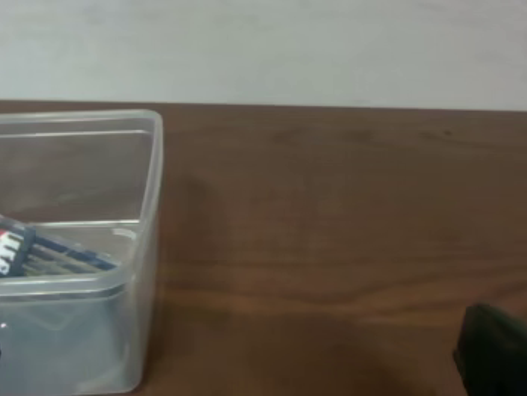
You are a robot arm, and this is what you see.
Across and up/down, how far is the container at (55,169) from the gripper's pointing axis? 13.5 cm left; 9.2 cm down
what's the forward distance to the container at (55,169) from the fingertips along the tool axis About 27.9 cm
